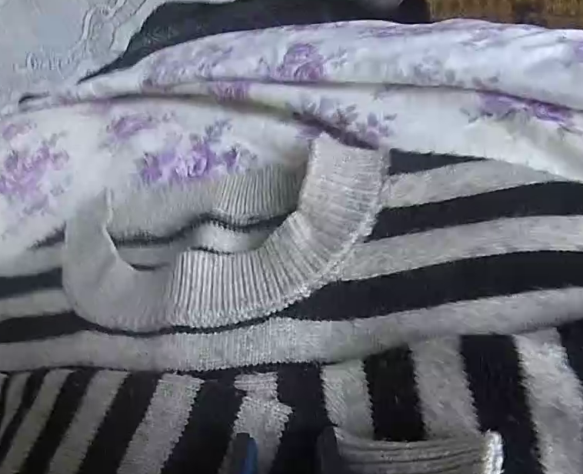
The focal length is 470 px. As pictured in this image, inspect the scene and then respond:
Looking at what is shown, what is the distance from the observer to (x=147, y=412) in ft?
0.42

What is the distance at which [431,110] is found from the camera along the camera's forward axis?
0.627ft

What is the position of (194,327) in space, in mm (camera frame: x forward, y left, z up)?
(153, 32, -30)

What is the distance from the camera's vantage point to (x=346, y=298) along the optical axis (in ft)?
0.46

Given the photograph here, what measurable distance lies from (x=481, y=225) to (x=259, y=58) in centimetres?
16.9

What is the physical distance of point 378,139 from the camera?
0.616 feet

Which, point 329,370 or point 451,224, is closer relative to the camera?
point 329,370

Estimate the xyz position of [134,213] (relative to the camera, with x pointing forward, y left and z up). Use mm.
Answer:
(222, 76, 13)

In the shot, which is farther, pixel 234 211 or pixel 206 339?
pixel 234 211

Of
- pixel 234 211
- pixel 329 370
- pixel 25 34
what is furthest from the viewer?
pixel 25 34

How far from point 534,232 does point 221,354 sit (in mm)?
105

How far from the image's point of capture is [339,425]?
0.11m

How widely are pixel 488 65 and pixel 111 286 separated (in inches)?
7.31

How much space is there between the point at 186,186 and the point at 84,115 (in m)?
0.18

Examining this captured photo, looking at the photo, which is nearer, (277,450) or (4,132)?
(277,450)

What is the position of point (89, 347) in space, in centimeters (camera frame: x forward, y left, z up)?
(16.3, 7.6, -3.9)

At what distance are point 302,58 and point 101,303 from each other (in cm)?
15.8

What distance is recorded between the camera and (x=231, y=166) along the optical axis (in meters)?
0.22

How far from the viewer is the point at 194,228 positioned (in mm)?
194

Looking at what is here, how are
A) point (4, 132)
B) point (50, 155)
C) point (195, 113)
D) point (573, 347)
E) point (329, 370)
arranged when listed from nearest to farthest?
point (573, 347)
point (329, 370)
point (195, 113)
point (50, 155)
point (4, 132)

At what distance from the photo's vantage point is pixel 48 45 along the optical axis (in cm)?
46.7

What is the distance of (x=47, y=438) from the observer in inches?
5.18

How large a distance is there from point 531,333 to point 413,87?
0.430 ft
